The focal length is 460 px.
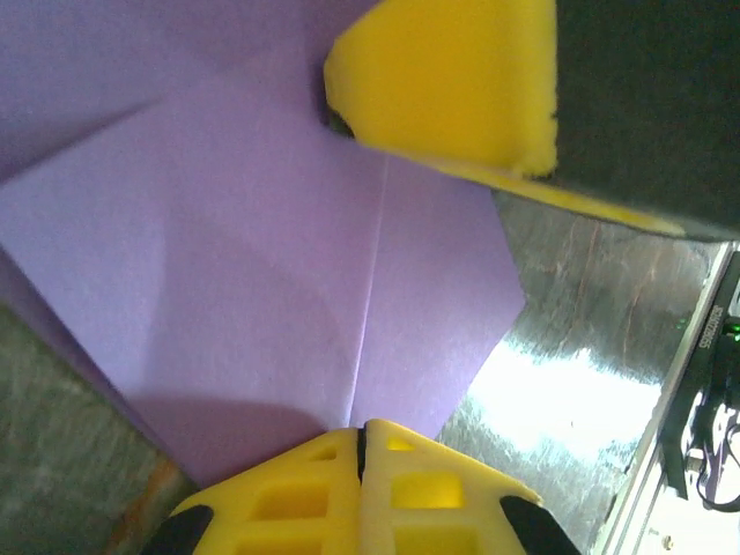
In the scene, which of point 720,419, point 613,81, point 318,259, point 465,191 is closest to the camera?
point 613,81

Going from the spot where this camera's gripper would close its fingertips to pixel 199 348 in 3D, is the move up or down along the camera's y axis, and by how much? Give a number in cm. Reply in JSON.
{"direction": "up", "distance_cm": 2.4}

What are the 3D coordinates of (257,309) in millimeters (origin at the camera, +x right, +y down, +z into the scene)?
(-18, 5, 77)

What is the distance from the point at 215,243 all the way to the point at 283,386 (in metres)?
0.03

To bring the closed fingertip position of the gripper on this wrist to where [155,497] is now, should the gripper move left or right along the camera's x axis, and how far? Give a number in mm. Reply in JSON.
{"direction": "left", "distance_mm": 33}

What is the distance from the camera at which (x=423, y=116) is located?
6.6 centimetres

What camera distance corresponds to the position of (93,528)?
6.3 centimetres

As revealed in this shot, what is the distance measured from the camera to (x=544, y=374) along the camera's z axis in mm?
155

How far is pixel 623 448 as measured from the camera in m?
0.22

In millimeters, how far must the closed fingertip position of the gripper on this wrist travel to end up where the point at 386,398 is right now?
11

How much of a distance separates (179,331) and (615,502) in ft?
0.78

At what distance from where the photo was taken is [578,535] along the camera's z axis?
0.634 feet

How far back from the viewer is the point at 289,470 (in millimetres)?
72

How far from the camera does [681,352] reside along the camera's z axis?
0.28 meters

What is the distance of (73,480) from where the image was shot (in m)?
0.06

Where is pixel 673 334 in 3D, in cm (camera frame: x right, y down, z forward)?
(18.1, 3.3, 26.5)

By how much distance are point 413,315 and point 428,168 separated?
0.03 metres

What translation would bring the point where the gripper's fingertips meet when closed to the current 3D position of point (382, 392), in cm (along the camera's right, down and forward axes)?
(0.3, -1.0, 0.6)

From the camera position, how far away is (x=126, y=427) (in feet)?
0.21

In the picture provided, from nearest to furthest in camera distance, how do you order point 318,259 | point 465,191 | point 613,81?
point 613,81, point 318,259, point 465,191

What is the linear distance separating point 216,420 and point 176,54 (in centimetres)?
5.5

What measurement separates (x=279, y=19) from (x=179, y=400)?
6.3 centimetres

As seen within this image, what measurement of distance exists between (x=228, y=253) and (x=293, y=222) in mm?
13

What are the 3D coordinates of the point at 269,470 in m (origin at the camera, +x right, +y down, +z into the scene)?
(-0.015, 0.030, 0.072)

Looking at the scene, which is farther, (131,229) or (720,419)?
(720,419)

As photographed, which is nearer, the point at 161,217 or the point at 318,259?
the point at 161,217

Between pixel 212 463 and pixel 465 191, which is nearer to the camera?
pixel 212 463
